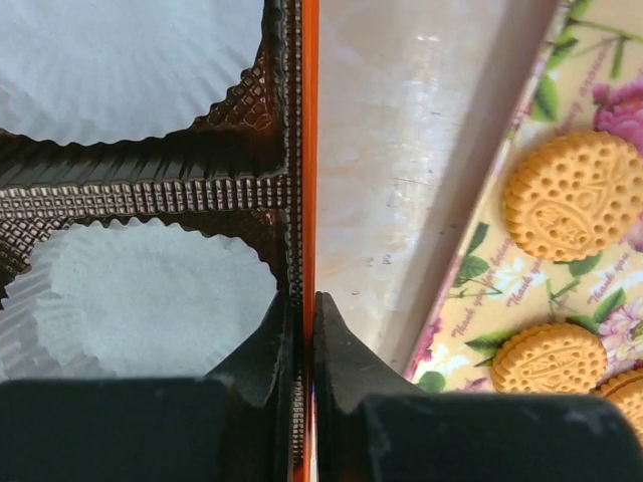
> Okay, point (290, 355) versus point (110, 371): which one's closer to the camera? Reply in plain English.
Point (290, 355) and point (110, 371) differ in depth, and the closer of them is point (290, 355).
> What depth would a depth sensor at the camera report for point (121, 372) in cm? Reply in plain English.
In camera coordinates, point (121, 372) has a depth of 16.2 cm.
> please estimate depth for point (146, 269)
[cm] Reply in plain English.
In this image, the depth of point (146, 269) is roughly 14.6 cm.
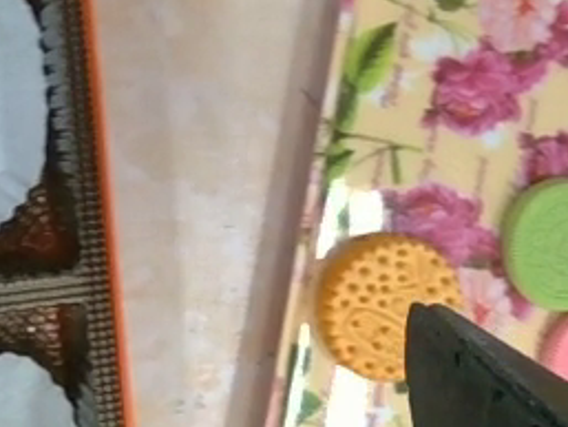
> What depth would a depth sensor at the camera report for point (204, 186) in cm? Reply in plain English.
In camera coordinates, point (204, 186) has a depth of 30.5 cm.
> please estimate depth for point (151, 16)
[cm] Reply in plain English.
In this image, the depth of point (151, 16) is roughly 29.5 cm.
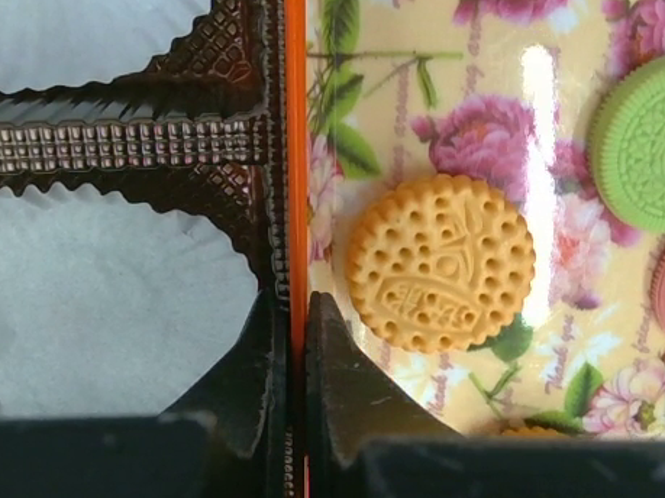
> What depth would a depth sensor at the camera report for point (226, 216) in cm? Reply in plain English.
In camera coordinates, point (226, 216) has a depth of 13.8 cm.
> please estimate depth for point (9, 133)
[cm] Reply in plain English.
In this image, the depth of point (9, 133) is roughly 11.0 cm.
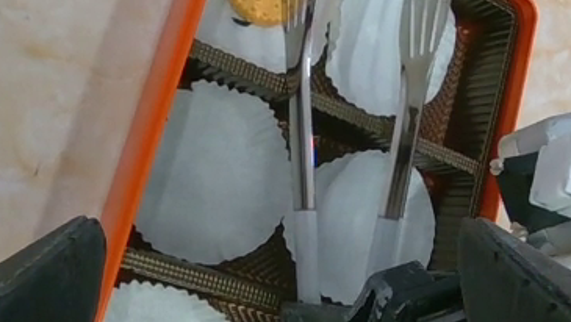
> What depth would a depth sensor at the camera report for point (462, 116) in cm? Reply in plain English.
In camera coordinates, point (462, 116) has a depth of 42.8 cm.
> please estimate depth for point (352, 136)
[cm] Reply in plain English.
In this image, the depth of point (352, 136) is roughly 38.2 cm.
